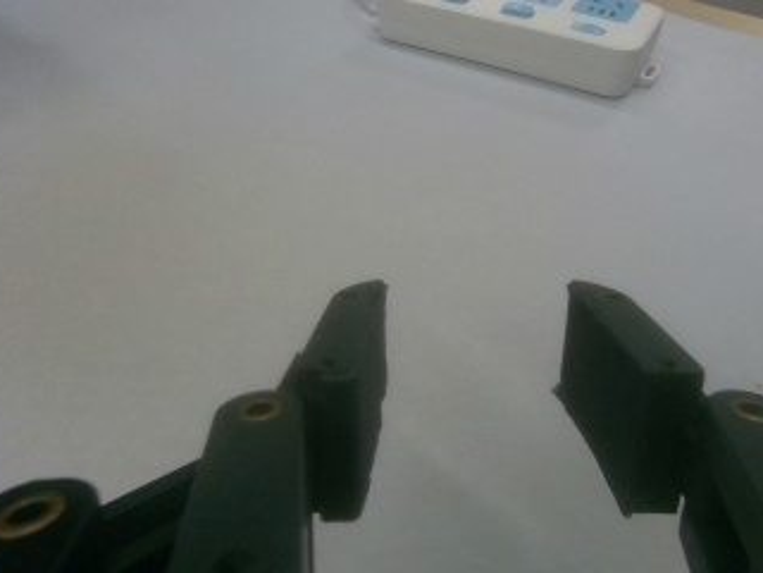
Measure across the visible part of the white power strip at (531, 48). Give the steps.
Real span ≈ 13.1 cm
Endpoints: (425, 48), (652, 48)
Span in the image = 652 - 425 = 227 px
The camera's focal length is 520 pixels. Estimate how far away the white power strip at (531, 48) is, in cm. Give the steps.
Distance = focal length * real span / span in the image = 520 * 13.1 / 227 = 30.0 cm
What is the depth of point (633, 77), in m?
0.28
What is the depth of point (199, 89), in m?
0.29
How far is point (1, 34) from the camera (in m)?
0.33
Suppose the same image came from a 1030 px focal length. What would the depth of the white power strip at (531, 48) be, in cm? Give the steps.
Distance = focal length * real span / span in the image = 1030 * 13.1 / 227 = 59.4 cm
